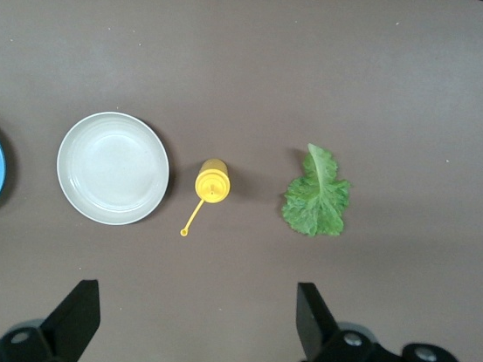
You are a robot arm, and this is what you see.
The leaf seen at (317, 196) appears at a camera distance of 57.8 centimeters.
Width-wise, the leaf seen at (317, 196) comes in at 10.3 centimeters.
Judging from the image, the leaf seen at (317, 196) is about 15.3 centimeters long.
